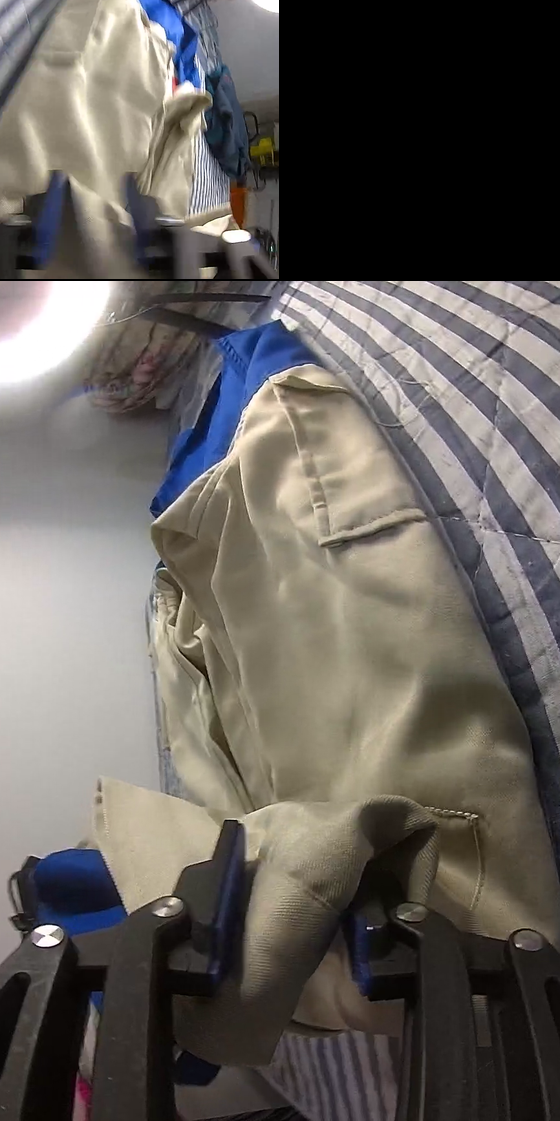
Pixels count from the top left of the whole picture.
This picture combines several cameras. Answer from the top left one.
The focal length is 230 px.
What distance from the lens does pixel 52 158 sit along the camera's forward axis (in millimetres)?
137

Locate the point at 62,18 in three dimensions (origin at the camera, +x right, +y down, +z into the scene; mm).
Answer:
(-67, -112, 178)

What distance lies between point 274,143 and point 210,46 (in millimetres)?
1970

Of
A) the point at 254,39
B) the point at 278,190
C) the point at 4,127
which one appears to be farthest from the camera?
the point at 278,190

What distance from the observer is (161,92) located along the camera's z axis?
0.229 meters

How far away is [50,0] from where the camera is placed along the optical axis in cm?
18.8

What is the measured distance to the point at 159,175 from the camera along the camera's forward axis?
0.961ft

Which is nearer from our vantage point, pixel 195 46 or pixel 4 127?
pixel 4 127

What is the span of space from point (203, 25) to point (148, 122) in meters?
0.914

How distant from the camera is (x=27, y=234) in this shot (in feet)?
0.225

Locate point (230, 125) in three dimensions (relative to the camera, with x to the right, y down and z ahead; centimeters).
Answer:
(24.6, -3.3, 56.8)

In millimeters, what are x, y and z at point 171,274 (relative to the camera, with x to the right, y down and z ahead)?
(12, 41, 61)

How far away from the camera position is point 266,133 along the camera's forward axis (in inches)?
91.55

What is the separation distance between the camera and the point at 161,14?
404 millimetres

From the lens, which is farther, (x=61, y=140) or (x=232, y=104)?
(x=232, y=104)

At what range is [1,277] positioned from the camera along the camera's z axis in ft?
0.149

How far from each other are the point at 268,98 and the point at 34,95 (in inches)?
102.11

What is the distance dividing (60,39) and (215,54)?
989 millimetres

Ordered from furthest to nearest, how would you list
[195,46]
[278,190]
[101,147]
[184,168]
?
[278,190] > [195,46] > [184,168] > [101,147]

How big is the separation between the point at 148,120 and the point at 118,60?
0.209 feet

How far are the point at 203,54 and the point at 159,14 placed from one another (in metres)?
0.389

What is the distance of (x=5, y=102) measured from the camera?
0.471 feet
